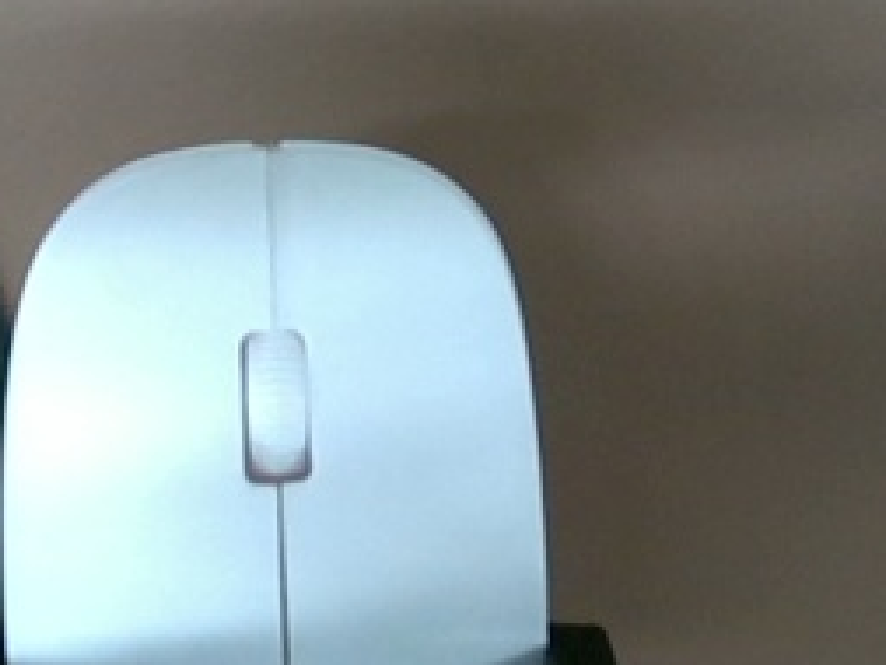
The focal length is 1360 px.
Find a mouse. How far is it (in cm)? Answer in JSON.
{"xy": [278, 519], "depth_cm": 13.9}
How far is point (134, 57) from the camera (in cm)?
22.3
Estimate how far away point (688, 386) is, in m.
0.233
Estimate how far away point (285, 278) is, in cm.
14.4
